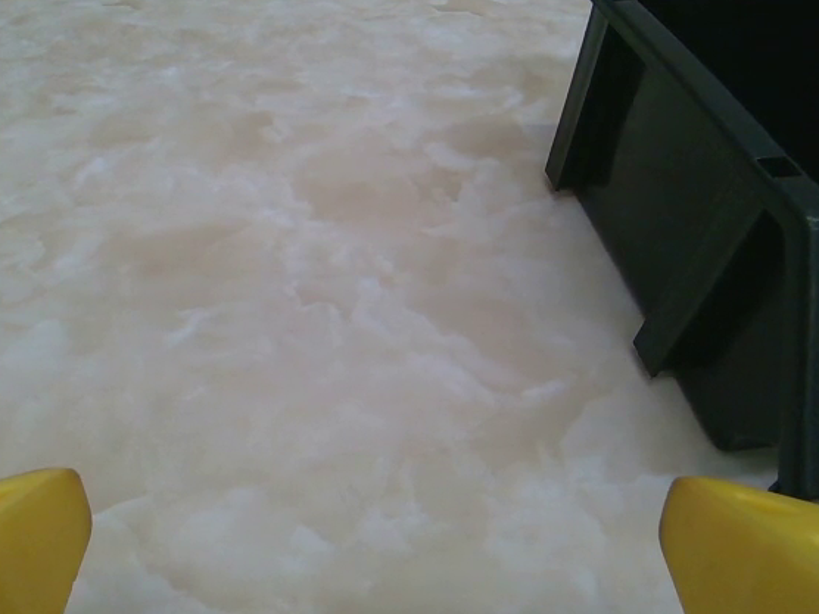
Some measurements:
Forward gap along the gripper's axis between gripper tips and the black container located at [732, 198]? Report lengths in inches. Format: JSON
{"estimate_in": 2.4}
Are you pointing at the black container closely enough that the miss is under 1.6 inches? Format: JSON
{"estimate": false}
